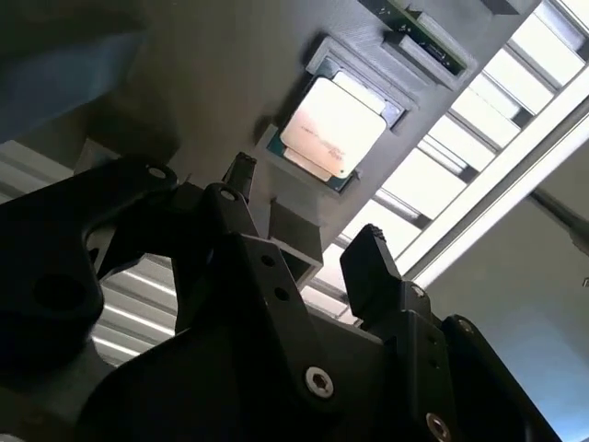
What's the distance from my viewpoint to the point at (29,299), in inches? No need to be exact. 2in.
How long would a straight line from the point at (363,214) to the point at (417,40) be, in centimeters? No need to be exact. 10cm.
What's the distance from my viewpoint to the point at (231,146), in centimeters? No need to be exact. 20cm.
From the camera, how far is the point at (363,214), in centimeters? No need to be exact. 23cm.
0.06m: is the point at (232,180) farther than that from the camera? Yes.
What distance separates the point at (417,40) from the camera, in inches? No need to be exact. 6in.
